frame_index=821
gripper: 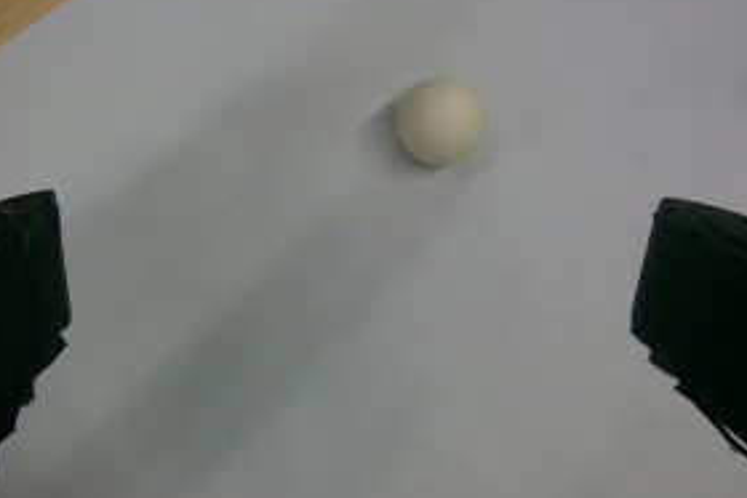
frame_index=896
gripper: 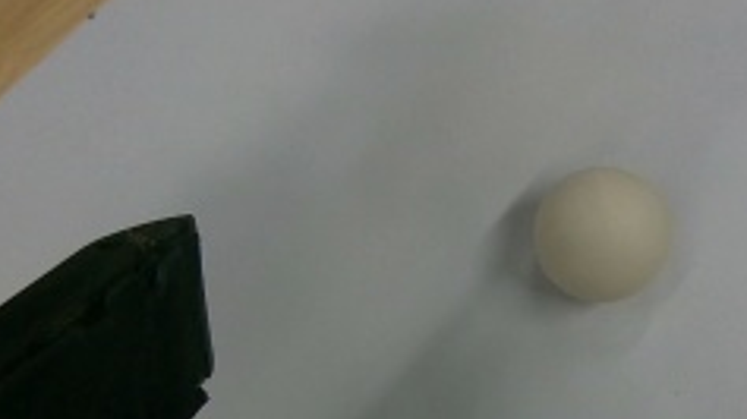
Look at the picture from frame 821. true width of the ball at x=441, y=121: 4.1 cm.
